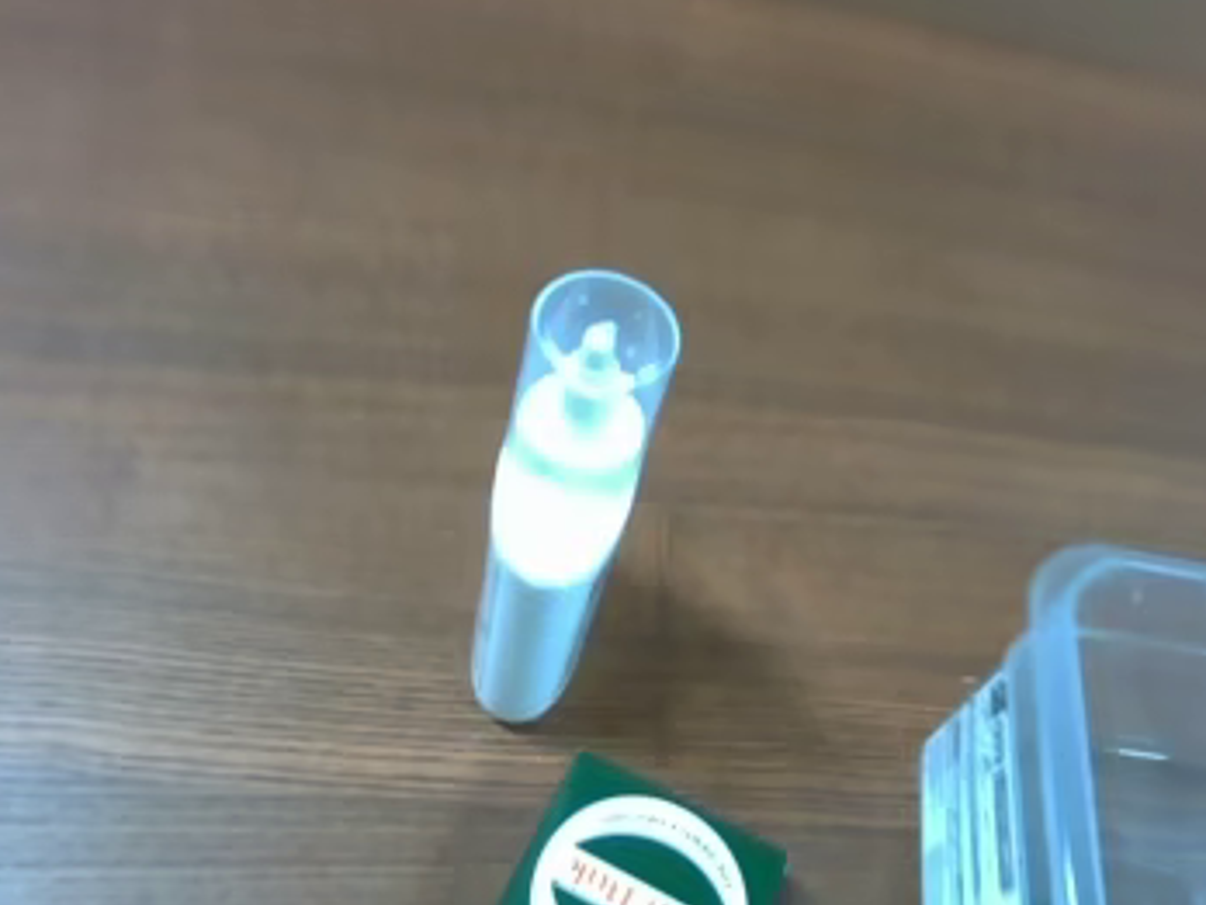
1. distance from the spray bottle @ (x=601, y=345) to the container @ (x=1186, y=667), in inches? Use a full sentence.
Measured in 3D, the distance from the spray bottle @ (x=601, y=345) to the container @ (x=1186, y=667) is 7.8 inches.
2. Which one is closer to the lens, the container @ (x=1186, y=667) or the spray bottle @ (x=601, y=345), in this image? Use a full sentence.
The nearer to the camera, of the container @ (x=1186, y=667) and the spray bottle @ (x=601, y=345), is the spray bottle.
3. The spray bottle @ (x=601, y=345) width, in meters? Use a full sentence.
Width-wise, the spray bottle @ (x=601, y=345) comes in at 0.029 meters.
